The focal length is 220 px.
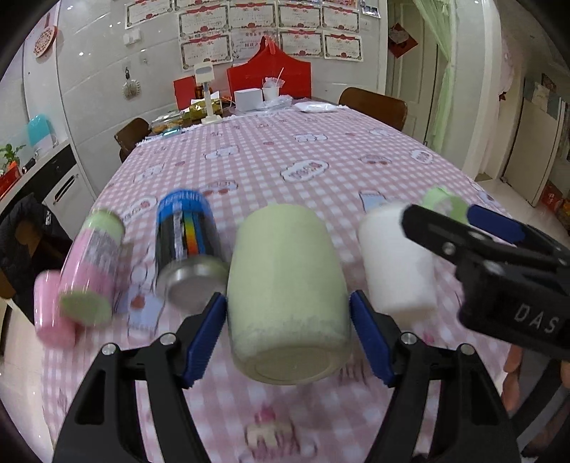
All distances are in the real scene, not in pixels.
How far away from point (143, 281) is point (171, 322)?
0.070m

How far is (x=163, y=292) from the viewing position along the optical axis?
5.65 inches

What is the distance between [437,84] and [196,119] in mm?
2168

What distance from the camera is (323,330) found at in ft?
0.303

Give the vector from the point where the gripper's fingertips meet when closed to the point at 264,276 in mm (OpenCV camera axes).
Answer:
(-11, -15, -20)

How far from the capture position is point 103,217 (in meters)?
0.198

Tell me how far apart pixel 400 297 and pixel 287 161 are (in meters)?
0.323

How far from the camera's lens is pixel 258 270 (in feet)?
0.375

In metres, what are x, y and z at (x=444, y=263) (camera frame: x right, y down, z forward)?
(0.182, 0.029, 0.205)

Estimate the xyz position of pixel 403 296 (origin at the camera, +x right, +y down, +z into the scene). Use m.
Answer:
(0.079, 0.039, 0.130)

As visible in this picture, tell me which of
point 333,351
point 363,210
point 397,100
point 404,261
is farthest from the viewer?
point 397,100

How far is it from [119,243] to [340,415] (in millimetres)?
289

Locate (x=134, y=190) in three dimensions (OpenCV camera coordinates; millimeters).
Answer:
(-307, -97, 358)

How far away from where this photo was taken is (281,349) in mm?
90

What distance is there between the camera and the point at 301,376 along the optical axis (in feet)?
0.359

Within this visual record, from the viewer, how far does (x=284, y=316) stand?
3.72 inches

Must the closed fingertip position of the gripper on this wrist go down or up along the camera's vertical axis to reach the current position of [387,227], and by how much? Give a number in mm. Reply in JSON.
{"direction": "up", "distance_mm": 43}

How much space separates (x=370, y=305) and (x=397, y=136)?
1.919 feet

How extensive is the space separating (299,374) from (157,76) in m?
1.376

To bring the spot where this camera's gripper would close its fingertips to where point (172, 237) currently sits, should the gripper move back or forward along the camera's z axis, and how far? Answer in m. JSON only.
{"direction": "forward", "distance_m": 0.030}

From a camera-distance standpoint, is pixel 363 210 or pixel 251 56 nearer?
pixel 363 210

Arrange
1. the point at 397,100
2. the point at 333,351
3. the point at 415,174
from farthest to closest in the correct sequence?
the point at 397,100
the point at 415,174
the point at 333,351

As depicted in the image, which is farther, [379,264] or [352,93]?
[352,93]

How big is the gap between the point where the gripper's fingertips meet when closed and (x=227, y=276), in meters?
0.054

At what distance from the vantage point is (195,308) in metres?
0.163

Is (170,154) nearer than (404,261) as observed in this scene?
No

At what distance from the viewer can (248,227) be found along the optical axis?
13.9 cm
